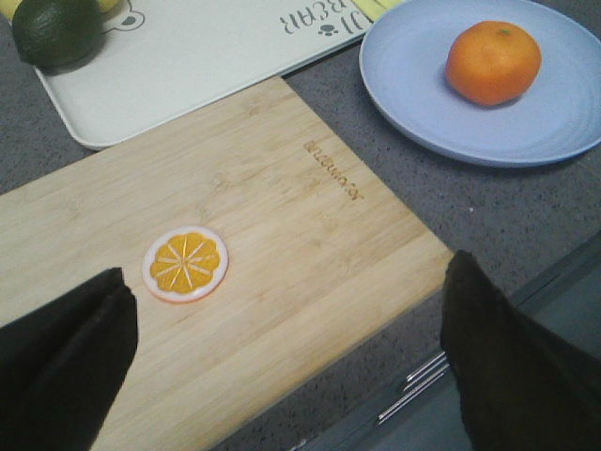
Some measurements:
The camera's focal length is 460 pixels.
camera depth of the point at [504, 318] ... 8.3 cm
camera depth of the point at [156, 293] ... 29.9 cm
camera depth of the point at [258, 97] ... 40.4 cm
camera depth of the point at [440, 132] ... 39.2 cm
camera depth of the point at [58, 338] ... 7.6 cm
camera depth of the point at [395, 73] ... 43.5 cm
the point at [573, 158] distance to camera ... 38.3 cm
